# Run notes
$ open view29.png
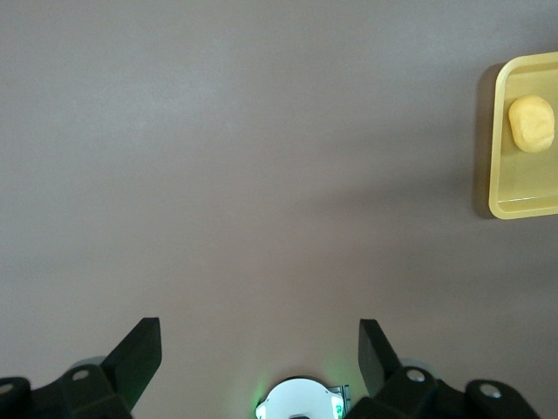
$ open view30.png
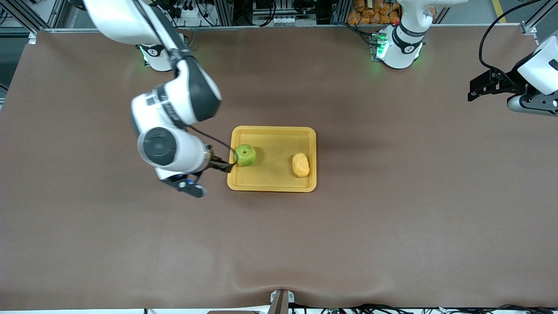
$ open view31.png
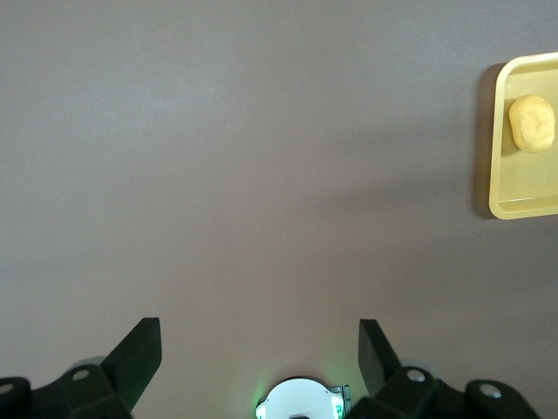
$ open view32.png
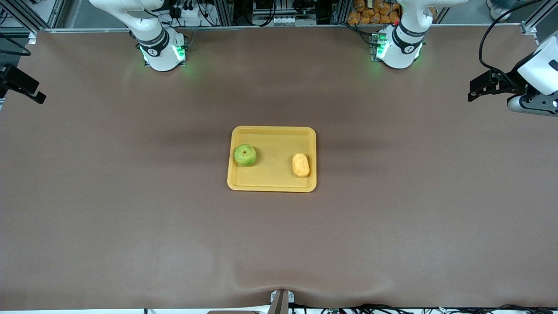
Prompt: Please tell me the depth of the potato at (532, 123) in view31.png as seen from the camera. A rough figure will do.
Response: 0.53 m

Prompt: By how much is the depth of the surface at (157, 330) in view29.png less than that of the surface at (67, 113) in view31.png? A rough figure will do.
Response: 0.40 m

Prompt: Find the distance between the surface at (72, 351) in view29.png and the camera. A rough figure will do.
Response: 0.68 m

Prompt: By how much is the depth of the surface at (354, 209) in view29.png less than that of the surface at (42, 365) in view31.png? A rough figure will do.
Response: 0.09 m

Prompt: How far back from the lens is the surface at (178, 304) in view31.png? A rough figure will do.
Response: 0.65 m

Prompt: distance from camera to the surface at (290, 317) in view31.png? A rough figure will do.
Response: 0.65 m

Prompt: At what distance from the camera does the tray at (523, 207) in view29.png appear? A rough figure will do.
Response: 0.58 m

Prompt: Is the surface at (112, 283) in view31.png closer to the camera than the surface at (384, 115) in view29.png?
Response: no

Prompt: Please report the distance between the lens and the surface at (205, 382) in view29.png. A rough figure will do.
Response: 0.70 m

